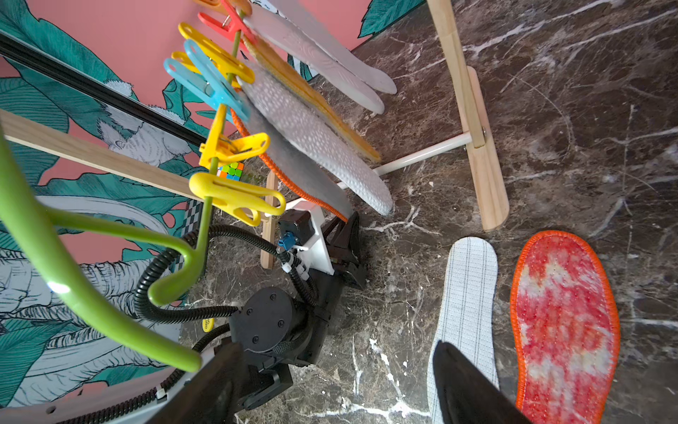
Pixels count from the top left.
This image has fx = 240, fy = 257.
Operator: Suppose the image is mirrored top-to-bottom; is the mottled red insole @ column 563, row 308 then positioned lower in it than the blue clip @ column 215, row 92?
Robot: no
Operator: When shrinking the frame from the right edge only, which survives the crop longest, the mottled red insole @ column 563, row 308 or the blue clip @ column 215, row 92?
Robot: the blue clip
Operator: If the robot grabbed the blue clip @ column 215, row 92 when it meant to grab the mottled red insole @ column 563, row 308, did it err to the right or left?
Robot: left
